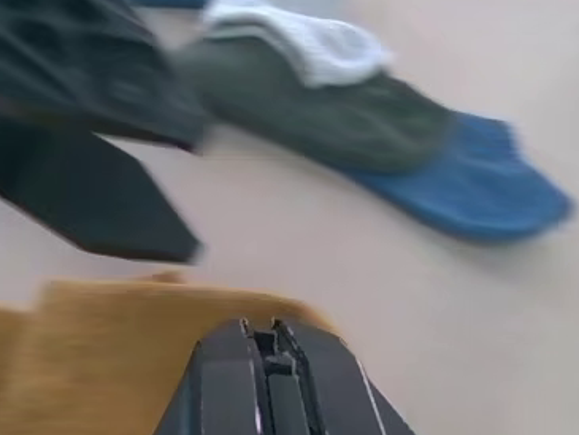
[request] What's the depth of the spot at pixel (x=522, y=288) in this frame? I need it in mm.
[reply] 268
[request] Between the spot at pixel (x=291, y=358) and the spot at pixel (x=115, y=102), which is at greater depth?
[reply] spot at pixel (x=115, y=102)
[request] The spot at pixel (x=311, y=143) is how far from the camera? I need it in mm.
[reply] 289
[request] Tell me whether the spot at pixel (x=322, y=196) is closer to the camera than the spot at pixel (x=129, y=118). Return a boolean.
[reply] False
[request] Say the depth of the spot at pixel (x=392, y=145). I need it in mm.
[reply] 289
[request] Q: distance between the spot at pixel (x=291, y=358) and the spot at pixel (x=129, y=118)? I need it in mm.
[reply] 49
